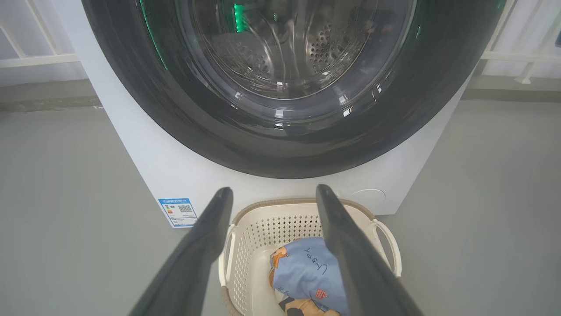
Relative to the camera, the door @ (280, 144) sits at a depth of thirty-six centimetres.
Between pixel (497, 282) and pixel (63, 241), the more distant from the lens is pixel (63, 241).
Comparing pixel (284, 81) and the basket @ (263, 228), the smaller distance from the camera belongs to pixel (284, 81).
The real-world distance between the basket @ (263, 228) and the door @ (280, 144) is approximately twenty-three centimetres.
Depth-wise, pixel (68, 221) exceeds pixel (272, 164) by twenty-one centimetres.
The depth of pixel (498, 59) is one hundred twenty-five centimetres.
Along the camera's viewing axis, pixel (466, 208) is sixty-two centimetres out.
